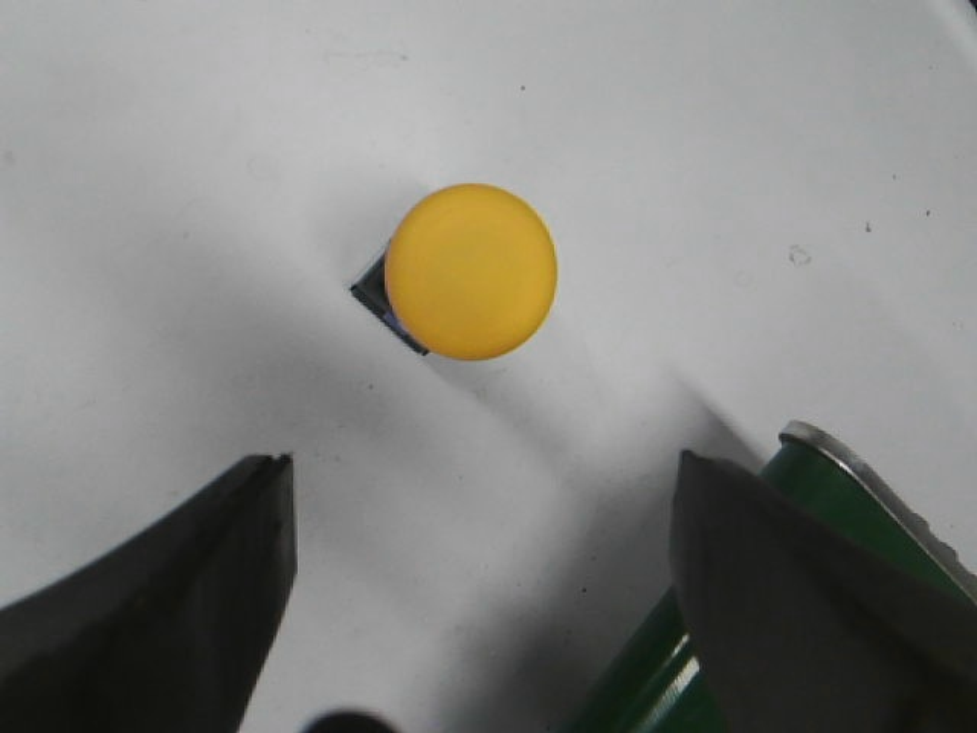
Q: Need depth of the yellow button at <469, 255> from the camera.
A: 16.3cm
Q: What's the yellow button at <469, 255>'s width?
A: 3.8cm
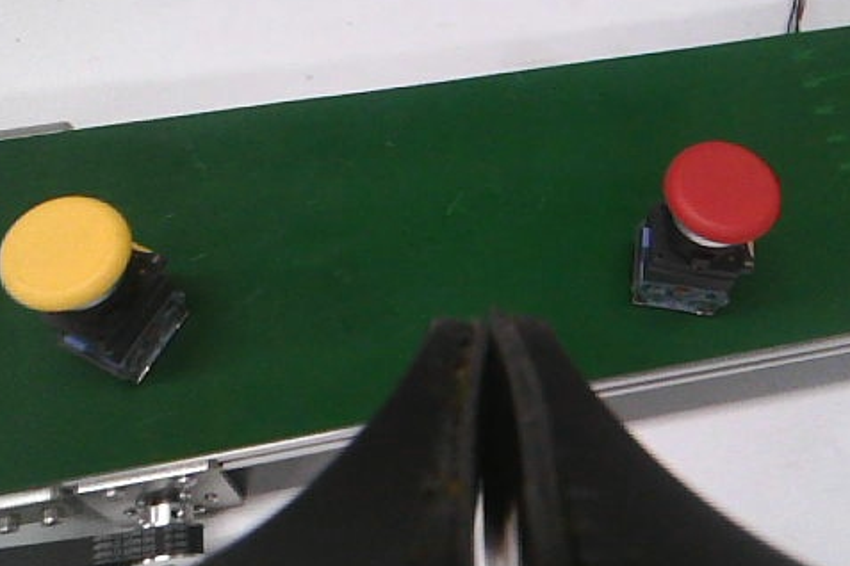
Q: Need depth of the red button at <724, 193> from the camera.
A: 29.5cm
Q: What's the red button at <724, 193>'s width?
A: 3.8cm
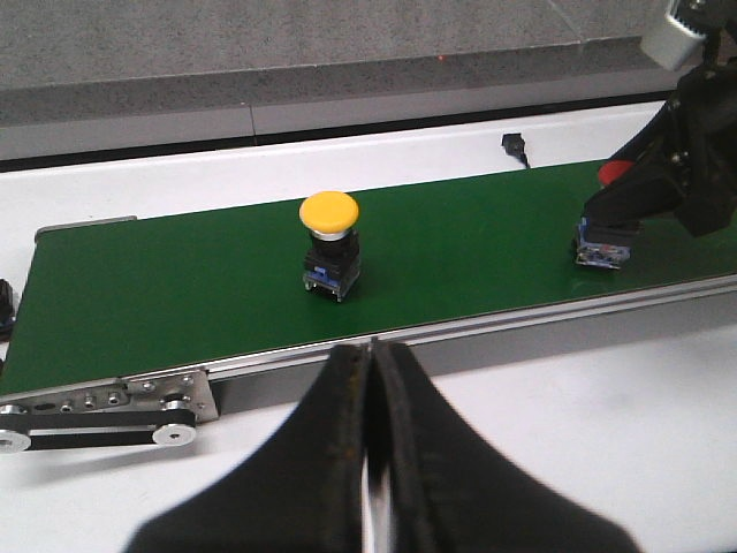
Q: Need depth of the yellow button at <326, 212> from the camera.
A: 34.6cm
